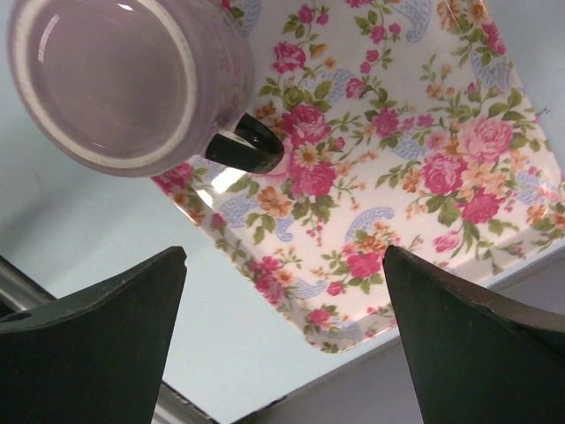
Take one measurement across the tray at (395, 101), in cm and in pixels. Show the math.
Actual size ≈ 21.9 cm
Opposite edges: (193, 221), (510, 61)
Size in the image = sqrt((510 - 193)^2 + (221 - 61)^2) = 355 px
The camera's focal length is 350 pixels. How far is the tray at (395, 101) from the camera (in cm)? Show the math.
Depth = focal length * actual size / size in the image = 350 * 21.9 / 355 = 21.6 cm
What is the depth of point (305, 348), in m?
0.31
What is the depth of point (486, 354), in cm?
7.4
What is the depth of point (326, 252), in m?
0.26
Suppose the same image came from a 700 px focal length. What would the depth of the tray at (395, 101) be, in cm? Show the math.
Depth = focal length * actual size / size in the image = 700 * 21.9 / 355 = 43.2 cm
